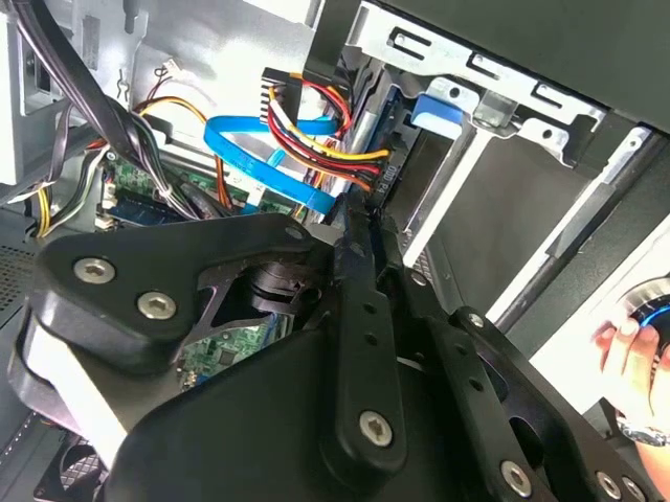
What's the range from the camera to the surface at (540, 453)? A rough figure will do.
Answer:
about 9 centimeters
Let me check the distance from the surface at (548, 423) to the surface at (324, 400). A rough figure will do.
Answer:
about 6 centimeters
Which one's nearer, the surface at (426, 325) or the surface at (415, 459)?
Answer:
the surface at (415, 459)
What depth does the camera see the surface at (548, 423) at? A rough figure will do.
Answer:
about 9 centimeters
